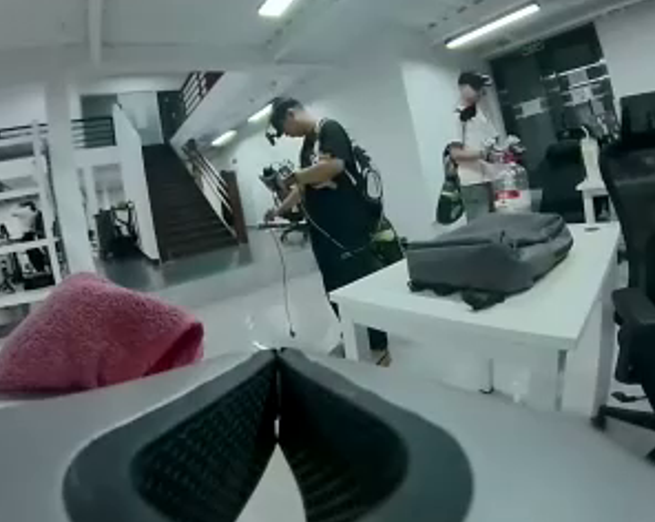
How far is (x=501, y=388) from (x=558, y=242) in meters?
0.98

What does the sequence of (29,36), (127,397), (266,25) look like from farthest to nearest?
(266,25), (29,36), (127,397)

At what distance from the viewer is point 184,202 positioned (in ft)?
17.07

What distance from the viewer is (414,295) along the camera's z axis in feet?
2.71

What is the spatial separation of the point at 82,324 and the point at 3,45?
11.937 feet

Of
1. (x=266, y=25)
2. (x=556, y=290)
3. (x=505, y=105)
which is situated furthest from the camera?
(x=505, y=105)

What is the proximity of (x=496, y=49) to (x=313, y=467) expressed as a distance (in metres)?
5.79

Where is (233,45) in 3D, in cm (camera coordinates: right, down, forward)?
(-103.7, -243.0, 318.1)

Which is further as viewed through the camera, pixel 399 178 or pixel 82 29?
pixel 399 178

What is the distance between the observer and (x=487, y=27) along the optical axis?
293.6 cm

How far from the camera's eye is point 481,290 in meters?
0.72

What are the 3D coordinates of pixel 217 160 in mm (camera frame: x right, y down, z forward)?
(-1843, -1667, 5258)

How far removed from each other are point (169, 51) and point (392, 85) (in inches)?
104.41

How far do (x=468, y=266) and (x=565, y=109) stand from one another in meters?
5.18

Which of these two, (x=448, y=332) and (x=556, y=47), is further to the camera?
(x=556, y=47)

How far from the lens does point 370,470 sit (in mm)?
77

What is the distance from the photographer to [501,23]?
9.277ft

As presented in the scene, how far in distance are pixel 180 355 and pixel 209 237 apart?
5.69 metres

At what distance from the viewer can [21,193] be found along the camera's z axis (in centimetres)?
191.3

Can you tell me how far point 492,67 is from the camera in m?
4.65

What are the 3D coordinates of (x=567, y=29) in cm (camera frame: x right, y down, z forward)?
(358.6, -305.7, 360.4)

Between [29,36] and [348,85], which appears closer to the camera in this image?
[29,36]

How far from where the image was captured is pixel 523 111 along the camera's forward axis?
181.93 inches
